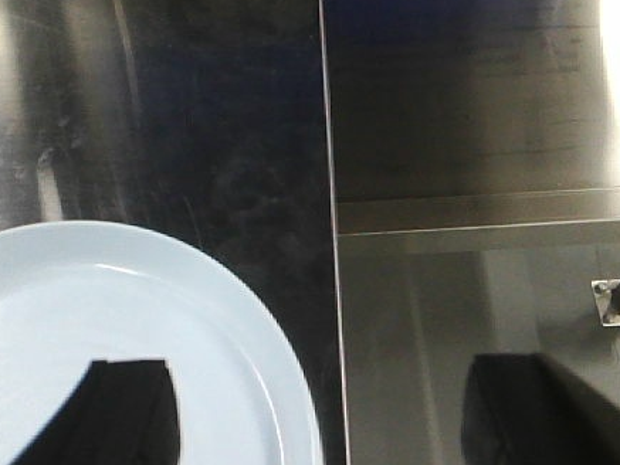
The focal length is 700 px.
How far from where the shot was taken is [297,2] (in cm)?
34.3

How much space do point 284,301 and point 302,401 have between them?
0.152 ft

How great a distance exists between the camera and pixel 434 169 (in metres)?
0.788

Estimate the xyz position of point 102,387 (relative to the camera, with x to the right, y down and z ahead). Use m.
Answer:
(-0.030, 0.023, 0.104)

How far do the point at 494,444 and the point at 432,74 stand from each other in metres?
0.802

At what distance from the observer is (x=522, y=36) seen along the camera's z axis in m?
0.876

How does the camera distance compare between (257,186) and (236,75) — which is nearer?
(257,186)

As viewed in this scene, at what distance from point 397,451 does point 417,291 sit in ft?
0.855

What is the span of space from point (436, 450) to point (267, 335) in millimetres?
884

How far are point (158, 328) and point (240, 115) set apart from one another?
10.3cm

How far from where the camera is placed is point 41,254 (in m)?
0.269

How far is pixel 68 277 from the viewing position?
27.3 centimetres

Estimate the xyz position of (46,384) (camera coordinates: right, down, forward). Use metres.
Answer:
(-0.095, 0.055, 0.257)

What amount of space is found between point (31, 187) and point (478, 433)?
0.817ft

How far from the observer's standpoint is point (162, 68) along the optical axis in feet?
1.078

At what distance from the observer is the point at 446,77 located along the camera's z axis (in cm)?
85.4

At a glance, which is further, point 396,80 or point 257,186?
point 396,80

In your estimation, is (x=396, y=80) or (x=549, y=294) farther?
(x=549, y=294)

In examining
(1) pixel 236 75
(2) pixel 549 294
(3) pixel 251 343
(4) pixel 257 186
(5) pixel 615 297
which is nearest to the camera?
(3) pixel 251 343

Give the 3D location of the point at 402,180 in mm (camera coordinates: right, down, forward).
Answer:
(103, -57, 783)

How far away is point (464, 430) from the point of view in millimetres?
113

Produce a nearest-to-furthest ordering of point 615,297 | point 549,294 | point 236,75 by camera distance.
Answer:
point 236,75
point 615,297
point 549,294

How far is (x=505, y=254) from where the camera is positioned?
1196mm
